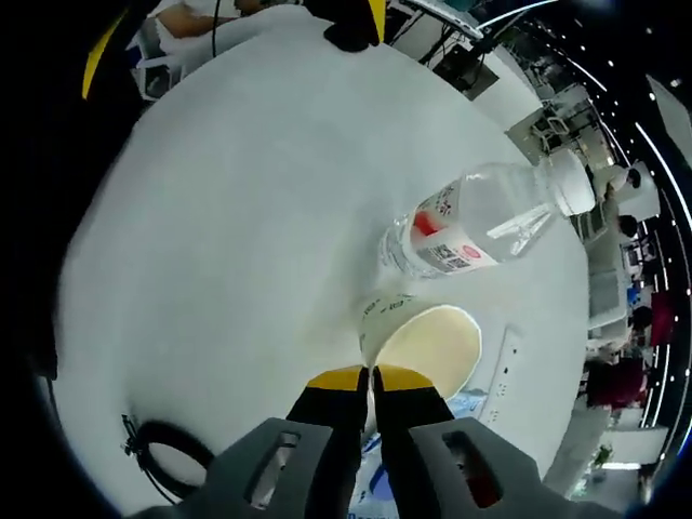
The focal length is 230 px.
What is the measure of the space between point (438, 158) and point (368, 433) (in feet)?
1.127

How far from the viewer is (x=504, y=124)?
139.4cm

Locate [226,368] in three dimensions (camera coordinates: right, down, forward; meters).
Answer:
(-0.114, 0.085, 0.147)

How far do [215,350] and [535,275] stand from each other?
48.5 cm

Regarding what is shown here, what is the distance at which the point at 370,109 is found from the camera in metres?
0.258

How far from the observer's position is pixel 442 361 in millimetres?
137

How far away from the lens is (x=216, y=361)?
0.145 metres

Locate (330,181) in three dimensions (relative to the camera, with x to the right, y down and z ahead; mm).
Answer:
(-36, -82, 215)

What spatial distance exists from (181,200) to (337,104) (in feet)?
0.704

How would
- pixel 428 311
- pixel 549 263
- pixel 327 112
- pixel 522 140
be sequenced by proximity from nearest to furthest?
pixel 428 311, pixel 327 112, pixel 549 263, pixel 522 140

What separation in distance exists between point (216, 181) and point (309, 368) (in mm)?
188

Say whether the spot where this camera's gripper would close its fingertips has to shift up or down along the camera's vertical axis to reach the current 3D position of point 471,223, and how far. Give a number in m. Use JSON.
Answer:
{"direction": "up", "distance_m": 0.078}

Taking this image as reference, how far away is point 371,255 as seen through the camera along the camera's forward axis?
0.713 feet

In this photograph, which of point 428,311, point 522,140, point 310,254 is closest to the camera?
point 428,311

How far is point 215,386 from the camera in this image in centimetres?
13.9

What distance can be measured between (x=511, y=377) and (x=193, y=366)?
1.337 ft

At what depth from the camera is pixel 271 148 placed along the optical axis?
0.196m

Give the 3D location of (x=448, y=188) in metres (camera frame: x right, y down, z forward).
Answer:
(0.053, -0.049, 0.137)

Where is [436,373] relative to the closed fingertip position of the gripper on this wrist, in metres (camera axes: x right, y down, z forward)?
(0.035, 0.018, 0.008)

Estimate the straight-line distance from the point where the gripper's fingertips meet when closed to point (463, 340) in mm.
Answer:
53

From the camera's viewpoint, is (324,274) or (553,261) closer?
(324,274)

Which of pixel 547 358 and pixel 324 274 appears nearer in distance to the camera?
pixel 324 274

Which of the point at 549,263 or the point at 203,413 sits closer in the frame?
the point at 203,413

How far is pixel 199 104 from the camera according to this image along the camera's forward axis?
0.167 meters

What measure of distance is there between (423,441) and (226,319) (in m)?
0.166

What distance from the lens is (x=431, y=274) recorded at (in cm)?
16.8

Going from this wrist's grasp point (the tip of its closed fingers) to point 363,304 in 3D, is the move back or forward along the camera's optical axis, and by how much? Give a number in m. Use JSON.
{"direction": "forward", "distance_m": 0.077}
